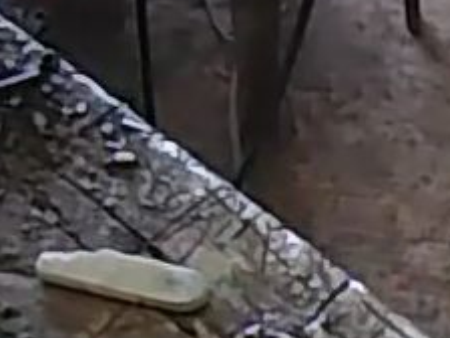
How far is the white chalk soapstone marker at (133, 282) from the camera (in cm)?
34.0
